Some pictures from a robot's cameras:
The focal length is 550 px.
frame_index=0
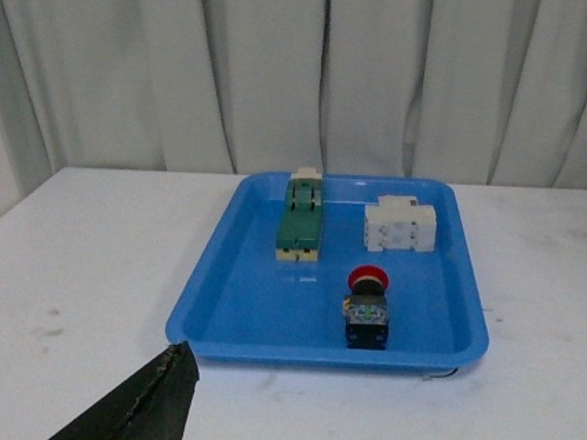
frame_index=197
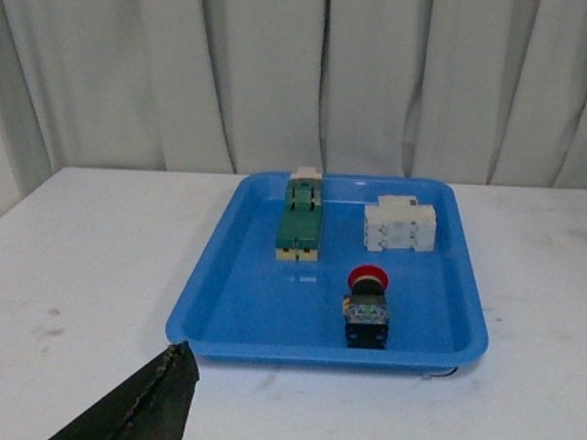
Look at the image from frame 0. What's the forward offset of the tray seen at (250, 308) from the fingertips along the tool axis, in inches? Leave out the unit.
13.0
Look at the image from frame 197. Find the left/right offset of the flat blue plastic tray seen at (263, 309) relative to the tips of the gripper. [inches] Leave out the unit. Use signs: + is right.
-3.8
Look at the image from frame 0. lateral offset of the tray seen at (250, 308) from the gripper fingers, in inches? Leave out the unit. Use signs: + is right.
-4.3
